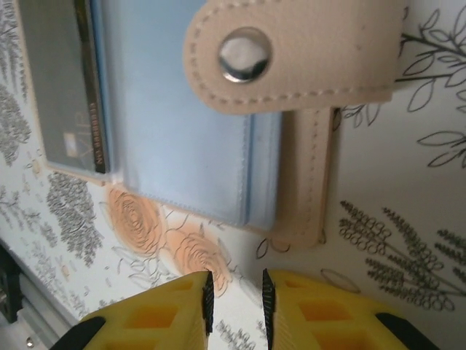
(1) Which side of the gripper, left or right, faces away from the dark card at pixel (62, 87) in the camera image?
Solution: right
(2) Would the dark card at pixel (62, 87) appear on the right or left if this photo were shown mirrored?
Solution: right
